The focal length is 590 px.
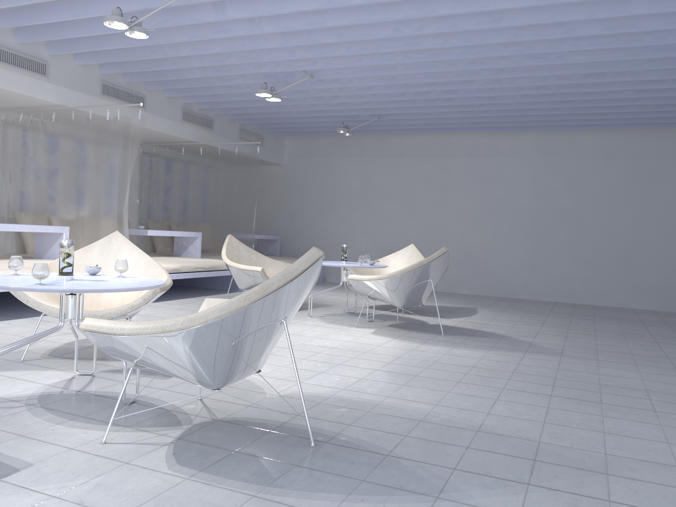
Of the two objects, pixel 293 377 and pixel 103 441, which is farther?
pixel 293 377

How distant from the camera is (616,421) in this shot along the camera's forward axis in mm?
2761

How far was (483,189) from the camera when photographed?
29.8 ft

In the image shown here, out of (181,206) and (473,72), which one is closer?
(473,72)

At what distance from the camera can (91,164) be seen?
5.89m

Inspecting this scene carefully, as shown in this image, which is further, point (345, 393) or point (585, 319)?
point (585, 319)

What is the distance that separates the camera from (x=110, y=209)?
5793 millimetres

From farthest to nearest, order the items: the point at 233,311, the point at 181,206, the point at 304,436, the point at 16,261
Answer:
the point at 181,206, the point at 16,261, the point at 304,436, the point at 233,311

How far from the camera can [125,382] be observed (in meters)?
2.19

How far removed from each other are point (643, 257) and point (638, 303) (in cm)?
64

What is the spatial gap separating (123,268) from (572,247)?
283 inches

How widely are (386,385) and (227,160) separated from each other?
534cm

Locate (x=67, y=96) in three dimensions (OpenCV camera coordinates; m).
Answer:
(-2.82, -1.64, 6.09)

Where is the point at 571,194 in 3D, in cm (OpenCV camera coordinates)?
(342, -87, 858)

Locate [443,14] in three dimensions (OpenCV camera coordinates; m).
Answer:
(0.77, -1.74, 4.27)

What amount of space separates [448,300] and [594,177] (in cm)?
284

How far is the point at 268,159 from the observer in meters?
9.92

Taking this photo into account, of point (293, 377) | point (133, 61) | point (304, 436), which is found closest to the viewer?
point (304, 436)

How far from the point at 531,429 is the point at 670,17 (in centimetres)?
344

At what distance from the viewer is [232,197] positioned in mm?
7845

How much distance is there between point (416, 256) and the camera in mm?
6779

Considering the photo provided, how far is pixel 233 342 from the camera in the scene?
2.07 m

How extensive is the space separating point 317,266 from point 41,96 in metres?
4.87
